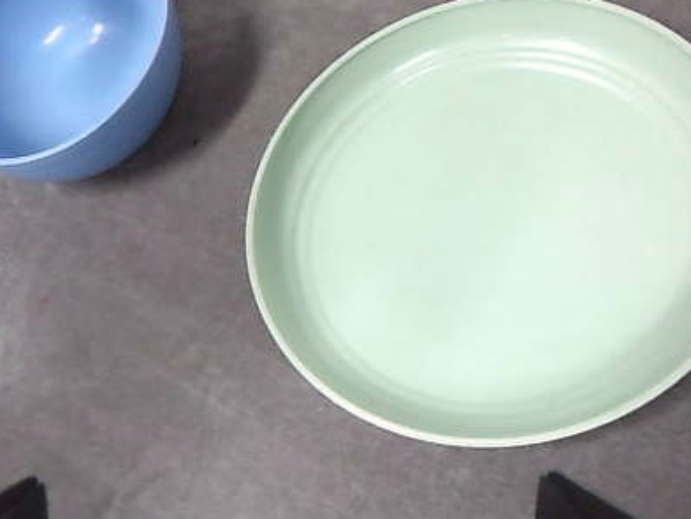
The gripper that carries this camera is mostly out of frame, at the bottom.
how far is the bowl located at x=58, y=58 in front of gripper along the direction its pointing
35.1 centimetres along the approach axis.

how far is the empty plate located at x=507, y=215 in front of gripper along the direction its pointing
22.1 centimetres along the approach axis.

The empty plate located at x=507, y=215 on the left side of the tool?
no

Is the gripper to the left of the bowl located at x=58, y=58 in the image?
no

